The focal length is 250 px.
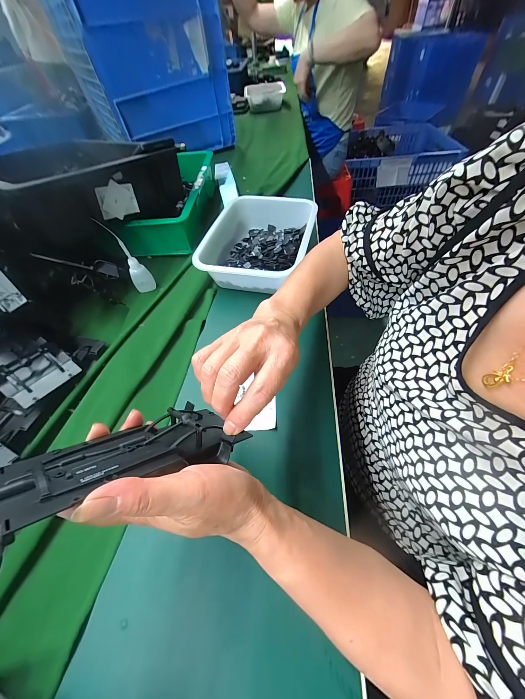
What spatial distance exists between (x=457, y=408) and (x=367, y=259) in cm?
19.2

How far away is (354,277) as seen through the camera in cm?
33.4

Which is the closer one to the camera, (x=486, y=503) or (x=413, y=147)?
(x=486, y=503)

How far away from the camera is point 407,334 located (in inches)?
10.36

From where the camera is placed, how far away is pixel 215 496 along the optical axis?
15.8cm

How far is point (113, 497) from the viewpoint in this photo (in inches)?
5.27

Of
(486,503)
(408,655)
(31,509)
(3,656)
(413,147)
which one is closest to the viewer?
(31,509)

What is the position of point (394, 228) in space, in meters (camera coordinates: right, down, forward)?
(0.147, -0.135, 0.284)

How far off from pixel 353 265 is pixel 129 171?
42.1cm

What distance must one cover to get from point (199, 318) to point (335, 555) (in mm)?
355

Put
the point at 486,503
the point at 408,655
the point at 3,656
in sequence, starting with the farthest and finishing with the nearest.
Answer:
the point at 3,656
the point at 486,503
the point at 408,655

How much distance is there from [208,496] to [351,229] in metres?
0.327

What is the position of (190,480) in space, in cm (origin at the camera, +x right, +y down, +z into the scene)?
(-4.4, 8.0, 15.5)

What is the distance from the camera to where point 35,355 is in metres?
0.325

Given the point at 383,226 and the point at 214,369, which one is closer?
the point at 214,369

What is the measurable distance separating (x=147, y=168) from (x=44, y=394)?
426 millimetres

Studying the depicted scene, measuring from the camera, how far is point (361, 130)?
187.3cm

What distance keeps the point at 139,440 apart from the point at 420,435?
24.8cm

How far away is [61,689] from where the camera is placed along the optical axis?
205 millimetres

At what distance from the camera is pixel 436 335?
0.785 ft

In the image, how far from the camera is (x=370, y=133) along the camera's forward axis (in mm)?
1884

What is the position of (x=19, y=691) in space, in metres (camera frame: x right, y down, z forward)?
(-0.192, 0.270, 0.200)

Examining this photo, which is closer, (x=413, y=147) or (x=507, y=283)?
(x=507, y=283)
